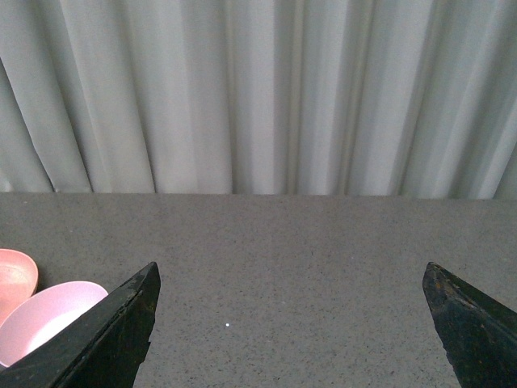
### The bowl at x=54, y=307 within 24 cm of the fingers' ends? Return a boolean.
false

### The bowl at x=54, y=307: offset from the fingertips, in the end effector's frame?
left: 27.6 cm, down: 26.3 cm, forward: 21.2 cm

